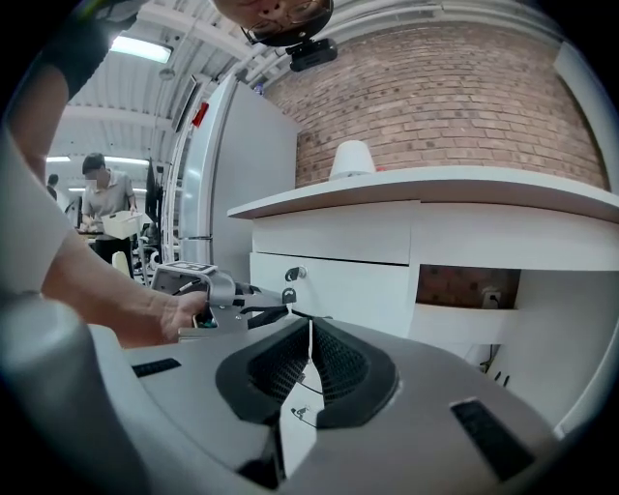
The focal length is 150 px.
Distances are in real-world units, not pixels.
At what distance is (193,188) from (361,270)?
2.215 feet

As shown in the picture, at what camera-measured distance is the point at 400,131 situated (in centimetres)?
55.5

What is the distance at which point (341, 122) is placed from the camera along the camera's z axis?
2.380ft

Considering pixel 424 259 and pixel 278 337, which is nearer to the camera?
pixel 278 337

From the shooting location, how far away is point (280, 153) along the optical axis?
2.410ft

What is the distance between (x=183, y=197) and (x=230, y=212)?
25.75 inches

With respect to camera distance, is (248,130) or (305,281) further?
(248,130)

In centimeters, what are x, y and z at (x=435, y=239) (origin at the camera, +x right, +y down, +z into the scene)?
(14.5, -0.9, 14.1)

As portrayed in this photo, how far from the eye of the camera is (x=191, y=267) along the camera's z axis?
0.149 metres

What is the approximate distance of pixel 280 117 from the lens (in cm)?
70.6

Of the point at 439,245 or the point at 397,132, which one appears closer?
the point at 439,245

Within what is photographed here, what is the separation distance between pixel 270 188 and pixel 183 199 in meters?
0.486

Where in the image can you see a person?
(102, 192)

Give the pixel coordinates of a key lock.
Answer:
(302,272)

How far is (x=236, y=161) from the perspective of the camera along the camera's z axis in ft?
1.728

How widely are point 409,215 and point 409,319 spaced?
0.435ft

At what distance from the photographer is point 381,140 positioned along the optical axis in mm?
617

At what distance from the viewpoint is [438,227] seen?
5.49 inches

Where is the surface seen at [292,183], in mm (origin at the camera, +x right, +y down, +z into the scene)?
(-118, -386, 842)
